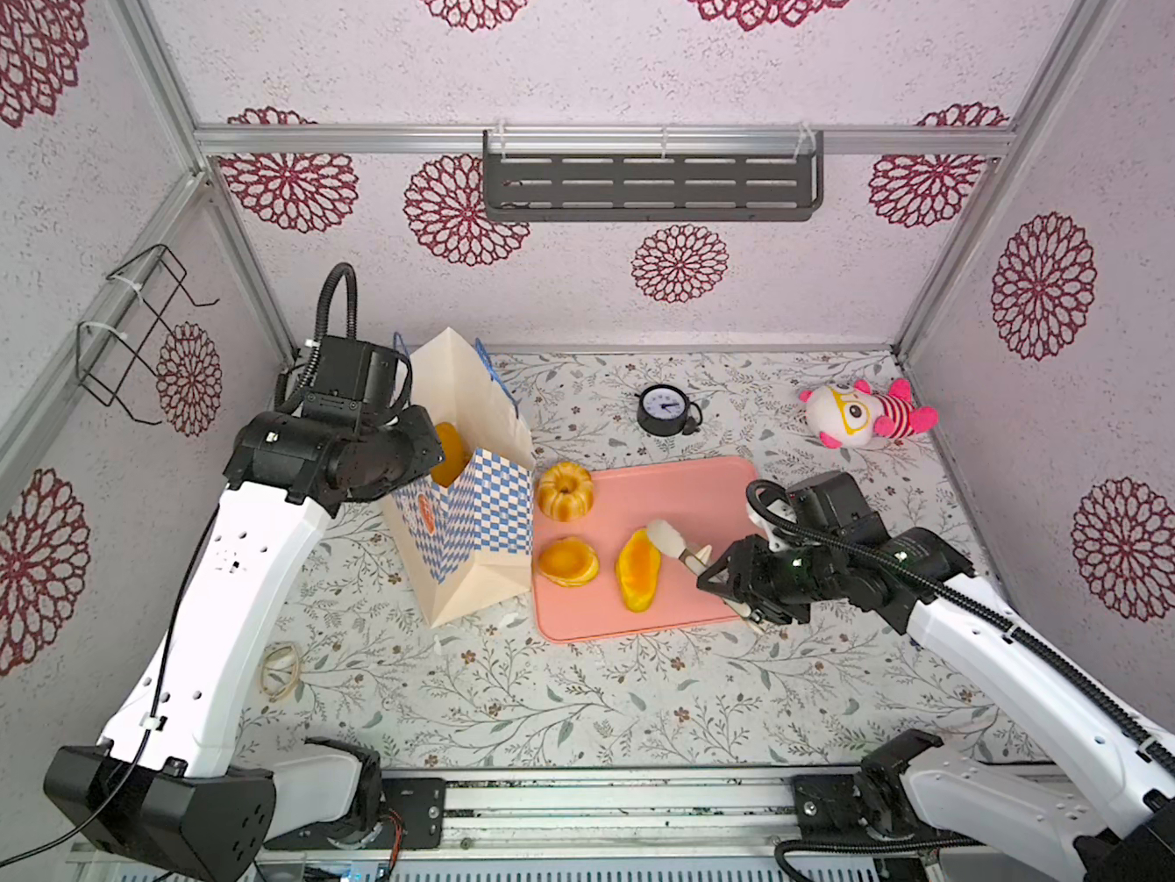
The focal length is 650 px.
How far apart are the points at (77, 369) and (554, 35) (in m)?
0.697
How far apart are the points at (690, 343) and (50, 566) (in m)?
1.026
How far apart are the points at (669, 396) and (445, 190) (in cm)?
50.3
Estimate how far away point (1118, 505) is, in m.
0.812
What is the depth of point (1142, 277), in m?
0.766
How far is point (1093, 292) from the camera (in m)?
0.849
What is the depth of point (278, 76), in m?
0.897
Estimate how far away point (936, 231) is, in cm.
109.7
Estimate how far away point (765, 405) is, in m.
1.162
